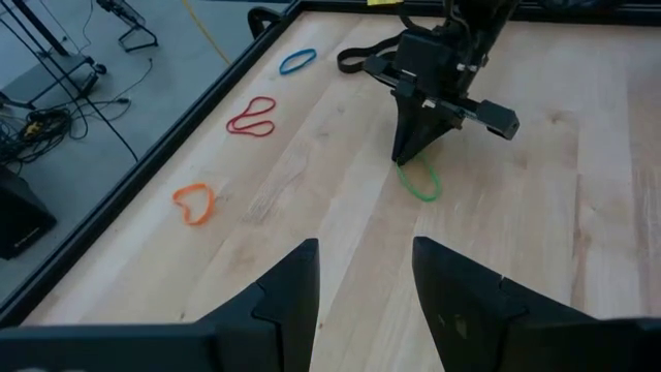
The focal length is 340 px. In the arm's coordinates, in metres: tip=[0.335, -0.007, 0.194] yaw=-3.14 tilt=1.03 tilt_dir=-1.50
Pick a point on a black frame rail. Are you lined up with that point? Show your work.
Black frame rail: pixel (44, 273)
Spot straight below the gripper: (376, 369)
Error right in the picture ≈ -0.344 m
Error up in the picture ≈ 0.098 m
Picture right, in the arm's axes = (cos(yaw), sin(yaw)) = (cos(-3.14), sin(-3.14)) = (-1.000, -0.002)
Picture up, in the arm's axes = (-sin(yaw), cos(yaw)) = (0.002, -1.000)
Move = error right * picture right + error up * picture up = -0.344 * (-1.000, -0.002) + 0.098 * (0.002, -1.000) = (0.344, -0.097) m
Target = tip + move = (0.335, -0.007) + (0.344, -0.097) = (0.679, -0.104) m
Distance to move = sqrt(0.344^2 + (-0.097)^2) = 0.357 m
Lined up (within 0.02 m)? 0.357 >= 0.02, so no
